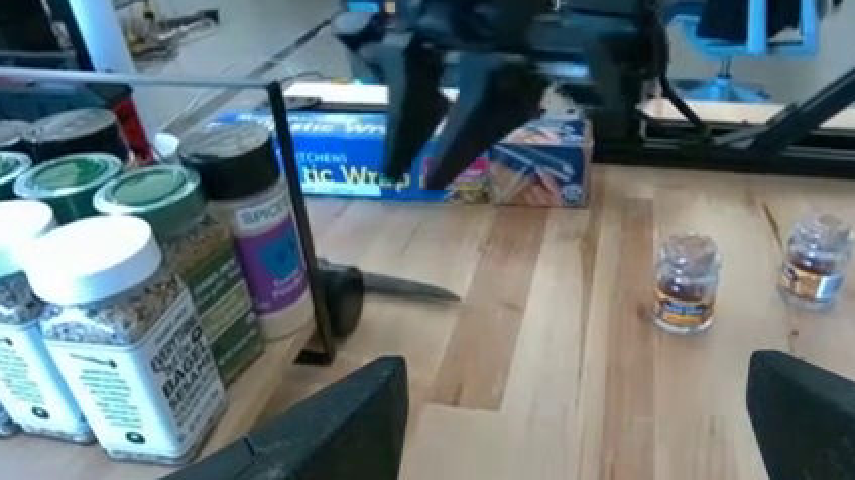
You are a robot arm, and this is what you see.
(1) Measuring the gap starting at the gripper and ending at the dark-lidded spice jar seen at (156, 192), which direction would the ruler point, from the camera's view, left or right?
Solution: left
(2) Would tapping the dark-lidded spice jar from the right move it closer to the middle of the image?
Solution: no
